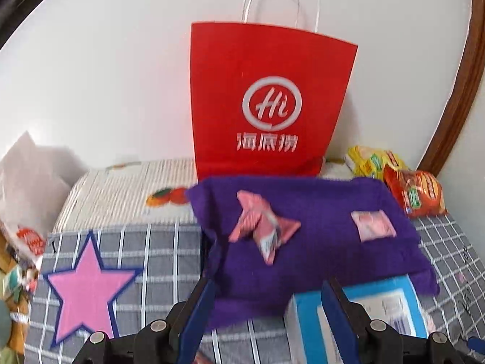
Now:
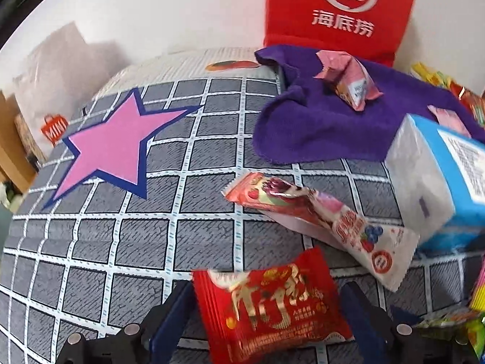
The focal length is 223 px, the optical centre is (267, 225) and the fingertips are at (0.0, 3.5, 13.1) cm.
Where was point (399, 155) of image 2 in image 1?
[290, 320]
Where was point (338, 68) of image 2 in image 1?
[250, 227]
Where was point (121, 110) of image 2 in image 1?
[84, 259]
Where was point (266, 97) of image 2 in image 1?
[193, 258]
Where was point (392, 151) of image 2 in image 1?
[287, 313]
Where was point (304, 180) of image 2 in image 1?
[219, 346]
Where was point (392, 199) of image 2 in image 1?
[286, 347]
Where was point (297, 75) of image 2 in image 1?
[215, 240]
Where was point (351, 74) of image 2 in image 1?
[261, 230]
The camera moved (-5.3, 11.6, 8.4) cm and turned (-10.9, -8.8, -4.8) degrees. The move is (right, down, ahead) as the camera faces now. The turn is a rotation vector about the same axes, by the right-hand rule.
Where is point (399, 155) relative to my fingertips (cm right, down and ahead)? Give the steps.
Match in image 1: (290, 320)
Lens distortion: too large to triangulate
Estimated depth ≈ 14.7 cm
Right of the camera ≈ 10.4 cm
Down from the camera ≈ -5.5 cm
From the fingertips = (right, down, depth) - fingertips = (10.4, -5.5, 14.7) - (0.0, 3.5, 13.1) = (10.4, -9.0, 1.6) cm
Would closing now pinch that exact spot? no
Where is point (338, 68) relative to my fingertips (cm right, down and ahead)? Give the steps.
Match in image 1: (250, 227)
Lens distortion: too large to triangulate
Estimated depth ≈ 18.3 cm
Right of the camera ≈ 7.5 cm
Down from the camera ≈ -16.5 cm
From the fingertips = (right, down, depth) - fingertips = (7.5, -16.5, 18.3) - (0.0, 3.5, 13.1) = (7.5, -20.0, 5.2) cm
Would closing now pinch that exact spot? no
